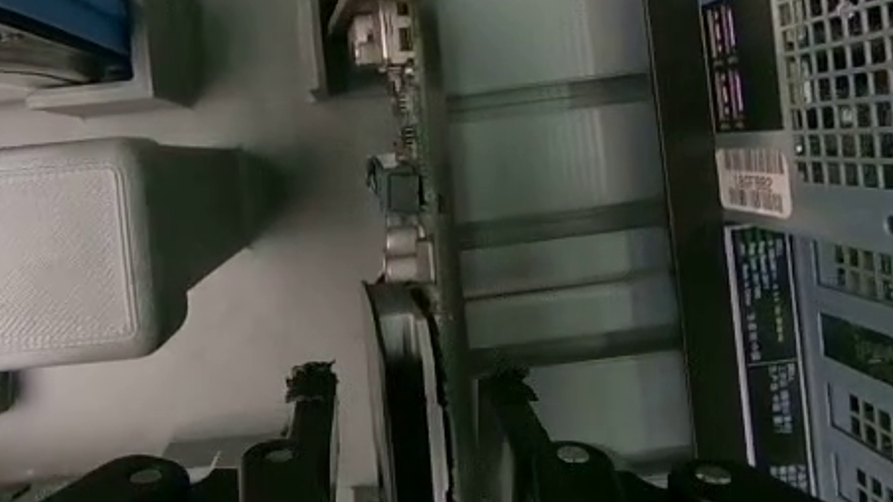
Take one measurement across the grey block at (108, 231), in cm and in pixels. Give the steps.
Physical size ≈ 2.9 cm
Endpoints: (100, 138), (120, 359)
Size in pixels = √((120 − 100)² + (359 − 138)²) = 222 px
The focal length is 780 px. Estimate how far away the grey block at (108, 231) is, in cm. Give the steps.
Distance = focal length × physical size / size in pixels = 780 × 2.9 / 222 = 10.2 cm
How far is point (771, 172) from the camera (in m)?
0.196
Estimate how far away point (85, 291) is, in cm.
9.9
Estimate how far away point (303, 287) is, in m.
0.242
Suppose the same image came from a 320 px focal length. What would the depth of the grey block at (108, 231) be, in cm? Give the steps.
Distance = focal length × physical size / size in pixels = 320 × 2.9 / 222 = 4.2 cm
